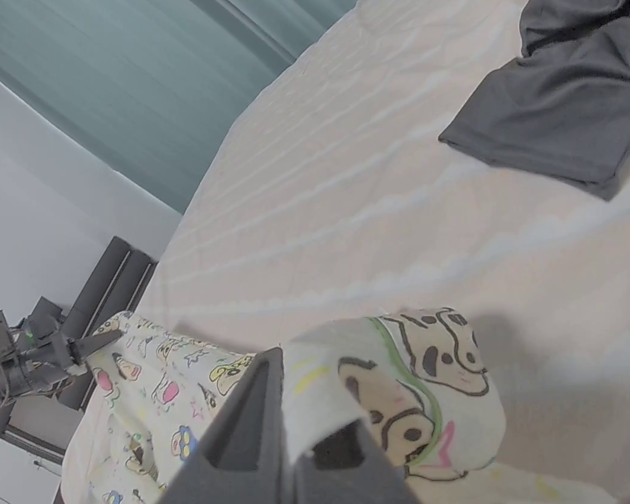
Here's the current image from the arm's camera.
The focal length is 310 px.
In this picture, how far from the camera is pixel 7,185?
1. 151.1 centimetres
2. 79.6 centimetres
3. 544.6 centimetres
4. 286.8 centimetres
1
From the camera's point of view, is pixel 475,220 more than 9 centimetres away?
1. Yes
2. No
1
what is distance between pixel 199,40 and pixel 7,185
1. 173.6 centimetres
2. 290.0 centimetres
1
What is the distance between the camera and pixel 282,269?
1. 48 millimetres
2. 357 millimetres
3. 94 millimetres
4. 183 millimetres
2
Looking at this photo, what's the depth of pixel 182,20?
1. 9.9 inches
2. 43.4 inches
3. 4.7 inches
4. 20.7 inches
2
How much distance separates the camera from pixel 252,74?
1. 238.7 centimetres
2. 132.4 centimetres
2
